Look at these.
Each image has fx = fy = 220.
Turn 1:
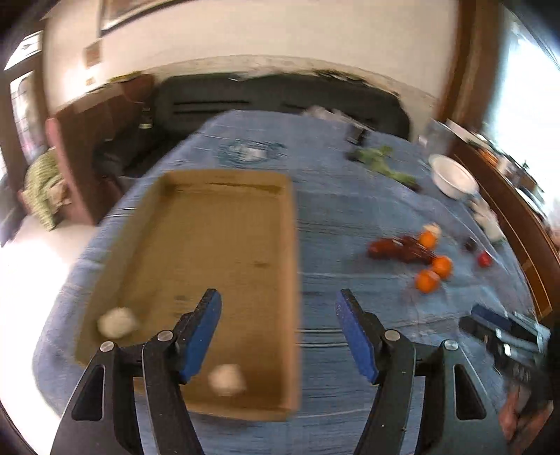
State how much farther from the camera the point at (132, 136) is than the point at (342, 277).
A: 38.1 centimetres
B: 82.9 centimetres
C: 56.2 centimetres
B
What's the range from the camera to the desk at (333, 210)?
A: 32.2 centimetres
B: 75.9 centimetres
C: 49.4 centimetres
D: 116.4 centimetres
A
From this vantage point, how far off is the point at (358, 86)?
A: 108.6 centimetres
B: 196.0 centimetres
A
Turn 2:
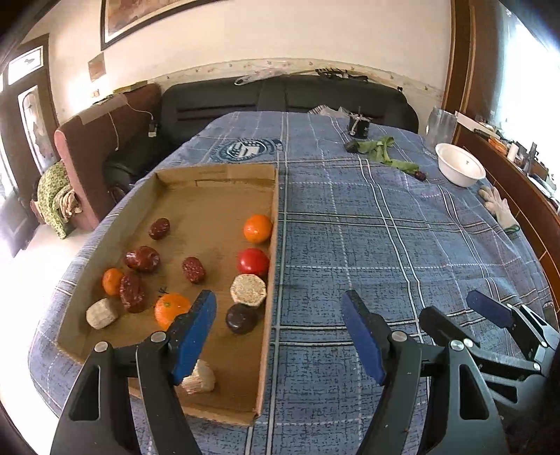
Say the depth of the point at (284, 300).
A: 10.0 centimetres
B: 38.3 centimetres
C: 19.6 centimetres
C
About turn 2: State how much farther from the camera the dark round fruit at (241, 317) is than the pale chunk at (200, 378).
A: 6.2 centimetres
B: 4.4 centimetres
B
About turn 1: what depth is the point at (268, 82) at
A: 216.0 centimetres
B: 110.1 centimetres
B
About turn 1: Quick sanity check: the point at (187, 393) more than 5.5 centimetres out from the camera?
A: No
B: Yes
B
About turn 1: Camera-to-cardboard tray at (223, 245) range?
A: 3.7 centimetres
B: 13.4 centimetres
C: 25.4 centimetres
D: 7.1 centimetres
C
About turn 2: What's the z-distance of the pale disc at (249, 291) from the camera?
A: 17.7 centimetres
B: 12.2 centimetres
A
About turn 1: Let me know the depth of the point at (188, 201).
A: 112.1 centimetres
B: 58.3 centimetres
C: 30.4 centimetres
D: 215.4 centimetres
C
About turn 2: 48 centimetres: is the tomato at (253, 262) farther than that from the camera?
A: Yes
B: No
B
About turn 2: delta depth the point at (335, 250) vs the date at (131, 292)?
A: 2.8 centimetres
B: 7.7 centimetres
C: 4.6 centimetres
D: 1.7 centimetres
B
